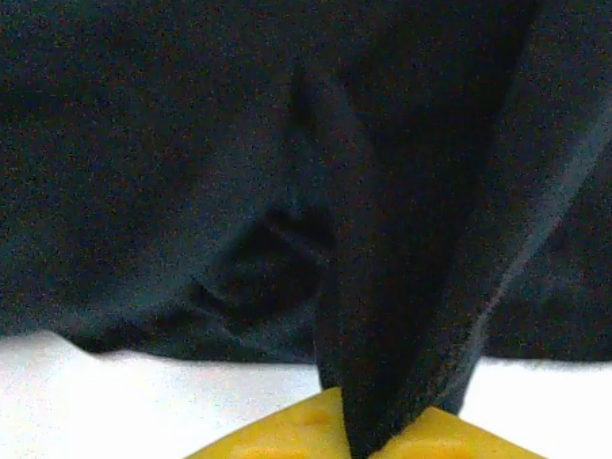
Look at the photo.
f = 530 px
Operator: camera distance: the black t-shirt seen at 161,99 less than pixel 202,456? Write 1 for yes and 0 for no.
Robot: 0
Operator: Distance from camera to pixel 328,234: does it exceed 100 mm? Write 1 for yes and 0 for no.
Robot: 1
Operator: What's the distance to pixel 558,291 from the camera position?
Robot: About 197 mm
